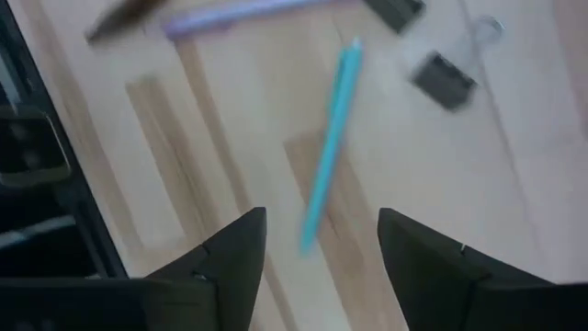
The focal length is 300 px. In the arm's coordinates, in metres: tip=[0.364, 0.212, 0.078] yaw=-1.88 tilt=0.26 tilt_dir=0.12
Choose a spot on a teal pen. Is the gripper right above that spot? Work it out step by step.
Teal pen: pixel (330, 138)
Where the gripper would land: (325, 179)
Offset right in the image ~ 0.002 m
Offset up in the image ~ 0.027 m
Image right, in the arm's axes = (cos(yaw), sin(yaw)) = (cos(-1.88), sin(-1.88)) = (-0.304, -0.953)
Image up, in the arm's axes = (-sin(yaw), cos(yaw)) = (0.953, -0.304)
Move = offset right * image right + offset up * image up = 0.002 * (-0.304, -0.953) + 0.027 * (0.953, -0.304) = (0.025, -0.010) m
New position = tip + move = (0.364, 0.212) + (0.025, -0.010) = (0.389, 0.202) m
Distance to move = sqrt(0.025**2 + (-0.010)**2) = 0.027 m
Lined up (within 0.02 m)? 0.027 >= 0.02, so no
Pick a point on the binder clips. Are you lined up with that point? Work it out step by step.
Binder clips: pixel (443, 77)
Where the gripper would land: (325, 179)
Offset right in the image ~ 0.070 m
Offset up in the image ~ 0.064 m
Image right, in the arm's axes = (cos(yaw), sin(yaw)) = (cos(-1.88), sin(-1.88)) = (-0.304, -0.953)
Image up, in the arm's axes = (-sin(yaw), cos(yaw)) = (0.953, -0.304)
Move = offset right * image right + offset up * image up = 0.070 * (-0.304, -0.953) + 0.064 * (0.953, -0.304) = (0.040, -0.086) m
New position = tip + move = (0.364, 0.212) + (0.040, -0.086) = (0.404, 0.126) m
Distance to move = sqrt(0.040**2 + (-0.086)**2) = 0.095 m
Lined up (within 0.02 m)? 0.095 >= 0.02, so no
